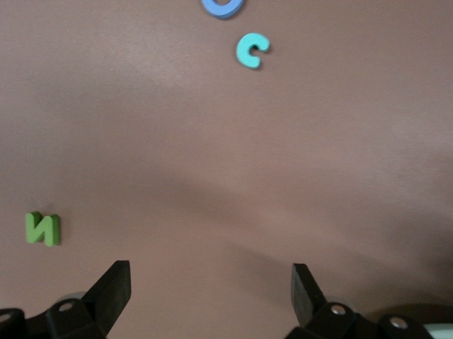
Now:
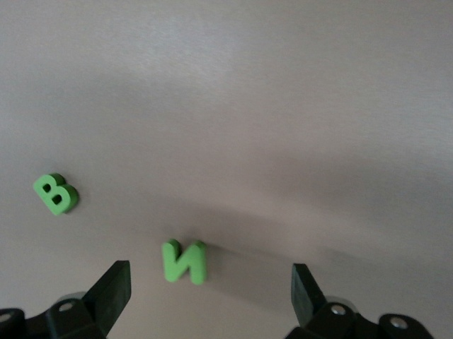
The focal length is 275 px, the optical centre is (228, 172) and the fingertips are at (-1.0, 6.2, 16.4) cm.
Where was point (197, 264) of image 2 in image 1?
[49, 230]
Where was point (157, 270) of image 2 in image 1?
[23, 235]
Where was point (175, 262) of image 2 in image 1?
[34, 228]
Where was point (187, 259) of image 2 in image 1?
[42, 226]
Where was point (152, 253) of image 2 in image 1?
[20, 221]
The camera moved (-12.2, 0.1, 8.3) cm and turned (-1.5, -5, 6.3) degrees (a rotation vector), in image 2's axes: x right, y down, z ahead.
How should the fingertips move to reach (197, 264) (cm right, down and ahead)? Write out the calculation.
Same point in image 1: (49, 230)
Lens distortion: small
Without the rotation = (49, 230) rotated by (1.5, 5, -6.3) degrees = (89, 237)
Parallax in x = 89 - 197 = -108 px
Pixels from centre = 89 - 228 = -139 px
Depth = (focal length * move right - pixels from centre * move ahead) / parallax = (275 * (-12.2) - (-139) * 8.3) / (-108) = (-3355 - (-1153.7)) / (-108) = -2201.3 / (-108) = 20.4 cm
Right of the camera = (x - centre x) * depth / focal length = (197 - 228) * 20.4 / 275 = -2.3 cm
Down from the camera = (y - centre y) * depth / focal length = (264 - 172) * 20.4 / 275 = 6.8 cm
From the fingertips = (right, down, depth) - fingertips = (-2.3, 6.8, 20.4) - (-1.0, 6.2, 16.4) = (-1.3, 0.6, 4.0) cm
Between the fingers? no
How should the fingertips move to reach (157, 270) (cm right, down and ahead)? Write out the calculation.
Same point in image 1: (23, 235)
Lens distortion: small
Without the rotation = (23, 235) rotated by (1.5, 5, -6.3) degrees = (66, 244)
Parallax in x = 66 - 157 = -91 px
Pixels from centre = 66 - 228 = -162 px
Depth = (focal length * move right - pixels from centre * move ahead) / parallax = (275 * (-12.2) - (-162) * 8.3) / (-91) = (-3355 - (-1344.6)) / (-91) = -2010.4 / (-91) = 22.1 cm
Right of the camera = (x - centre x) * depth / focal length = (157 - 228) * 22.1 / 275 = -5.7 cm
Down from the camera = (y - centre y) * depth / focal length = (270 - 172) * 22.1 / 275 = 7.9 cm
From the fingertips = (right, down, depth) - fingertips = (-5.7, 7.9, 22.1) - (-1.0, 6.2, 16.4) = (-4.7, 1.7, 5.7) cm
Between the fingers? no
